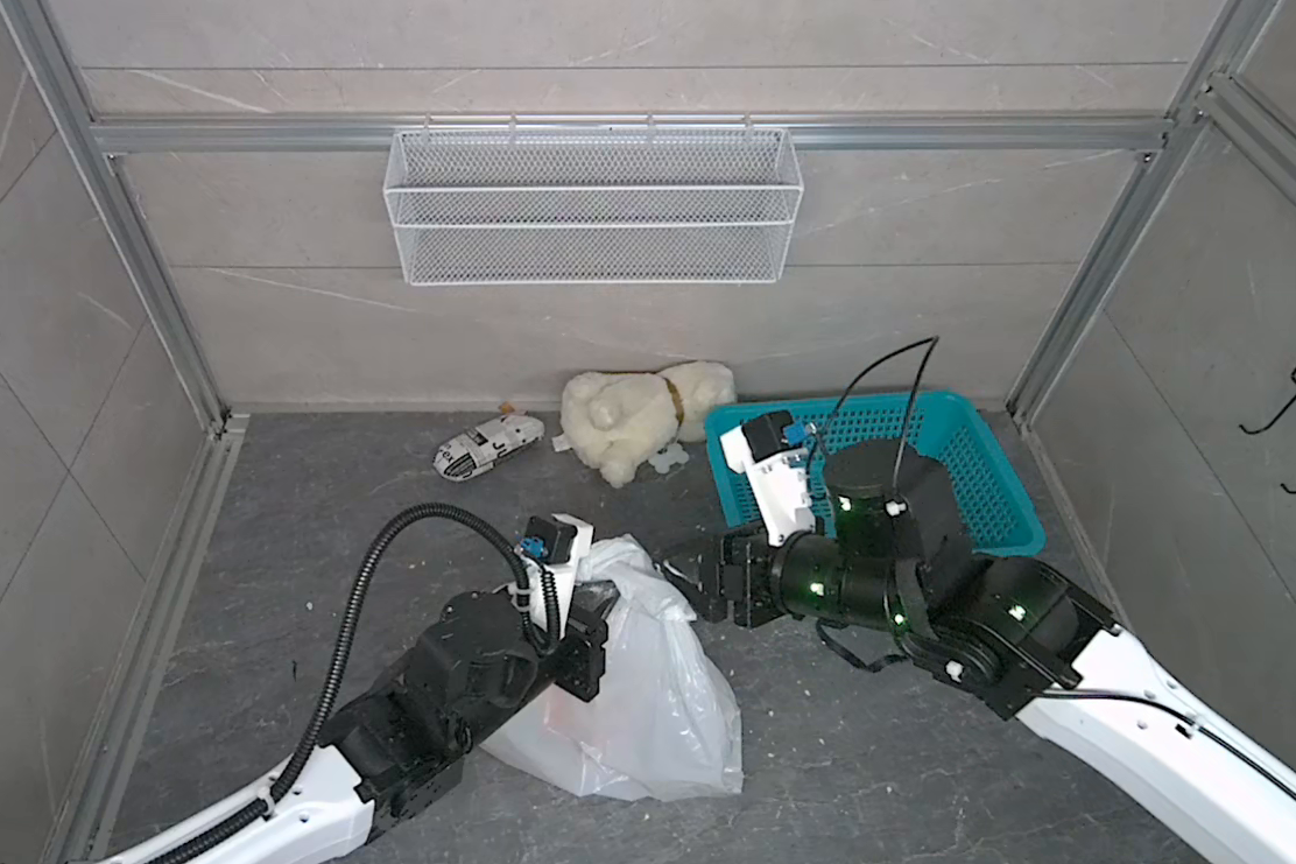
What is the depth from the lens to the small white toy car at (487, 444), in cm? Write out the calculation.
Real size ≈ 16.5 cm
Edge pixels: (433, 471), (541, 417)
Size in the image = √((541 - 433)² + (471 - 417)²) = 121 px
Focal length ≈ 850 px
Distance = focal length · real size / size in the image = 850 · 16.5 / 121 = 115.9 cm
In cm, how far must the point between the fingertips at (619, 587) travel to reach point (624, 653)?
6.5
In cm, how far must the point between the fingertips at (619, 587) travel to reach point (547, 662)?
12.3
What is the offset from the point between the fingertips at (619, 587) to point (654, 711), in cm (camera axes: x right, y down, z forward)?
3.5, 12.3, 4.9
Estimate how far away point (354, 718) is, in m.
0.58
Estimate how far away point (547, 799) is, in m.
0.87
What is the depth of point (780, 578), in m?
0.59
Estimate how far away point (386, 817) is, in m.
0.55
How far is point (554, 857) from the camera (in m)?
0.84
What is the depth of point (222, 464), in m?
1.21
